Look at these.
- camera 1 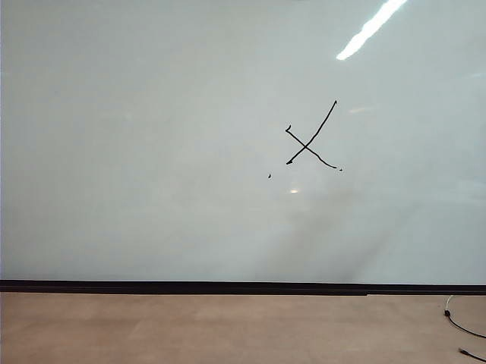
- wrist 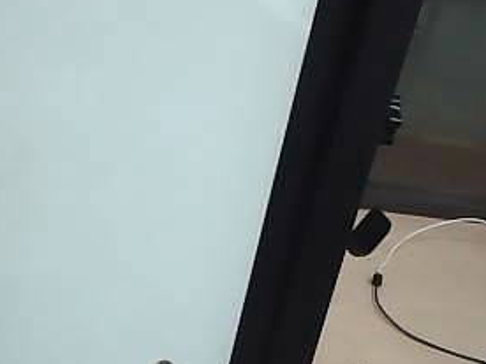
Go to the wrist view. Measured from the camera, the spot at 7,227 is thirty-three centimetres away.
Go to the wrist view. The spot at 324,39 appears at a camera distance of thirty-two centimetres.
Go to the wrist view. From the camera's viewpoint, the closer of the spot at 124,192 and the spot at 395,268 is the spot at 124,192.
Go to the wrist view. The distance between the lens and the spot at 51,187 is thirty-three centimetres.
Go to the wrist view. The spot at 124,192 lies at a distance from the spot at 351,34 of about eleven centimetres.
